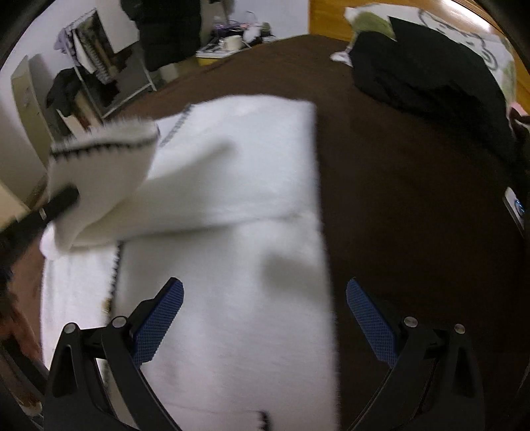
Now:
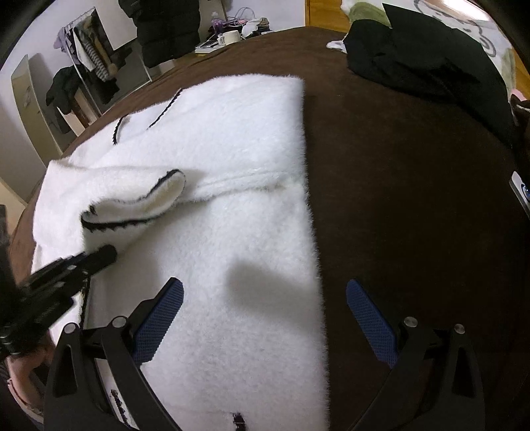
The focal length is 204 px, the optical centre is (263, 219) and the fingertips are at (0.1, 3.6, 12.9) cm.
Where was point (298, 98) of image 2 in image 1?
[311, 125]
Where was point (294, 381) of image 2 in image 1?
[311, 381]
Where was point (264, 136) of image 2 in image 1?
[280, 166]
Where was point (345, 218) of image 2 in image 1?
[354, 243]
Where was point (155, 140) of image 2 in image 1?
[170, 160]
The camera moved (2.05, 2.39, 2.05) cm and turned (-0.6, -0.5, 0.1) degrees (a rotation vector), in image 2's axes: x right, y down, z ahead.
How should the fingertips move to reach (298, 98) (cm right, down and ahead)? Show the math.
Same point in image 1: (311, 125)
Lens distortion: too large to triangulate
Depth ≈ 21.6 cm
Right of the camera ≈ 4.2 cm
Down from the camera ≈ -14.9 cm
From the fingertips = (right, down, depth) - fingertips = (4.2, -14.9, 21.6) - (0.1, 3.6, 12.9) = (4.1, -18.5, 8.7) cm
Would closing now pinch that exact spot? no
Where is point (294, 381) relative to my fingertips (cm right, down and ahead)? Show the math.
Same point in image 1: (311, 381)
Lens distortion: too large to triangulate
Depth ≈ 11.3 cm
Right of the camera ≈ 2.3 cm
Down from the camera ≈ 11.9 cm
From the fingertips = (right, down, depth) - fingertips = (2.3, 11.9, 11.3) - (0.1, 3.6, 12.9) = (2.2, 8.3, -1.6) cm
Would closing now pinch that exact spot? no
